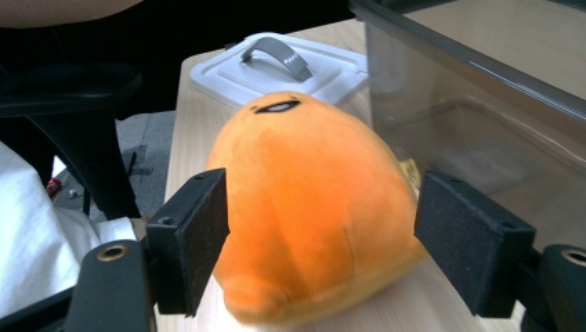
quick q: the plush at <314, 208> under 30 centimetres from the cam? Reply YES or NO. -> YES
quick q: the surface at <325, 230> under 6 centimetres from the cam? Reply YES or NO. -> NO
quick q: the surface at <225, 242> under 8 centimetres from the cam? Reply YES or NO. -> NO
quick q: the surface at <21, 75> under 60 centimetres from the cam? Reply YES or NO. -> YES
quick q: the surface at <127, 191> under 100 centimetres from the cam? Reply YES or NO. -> YES
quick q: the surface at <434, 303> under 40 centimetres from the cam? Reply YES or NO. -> YES
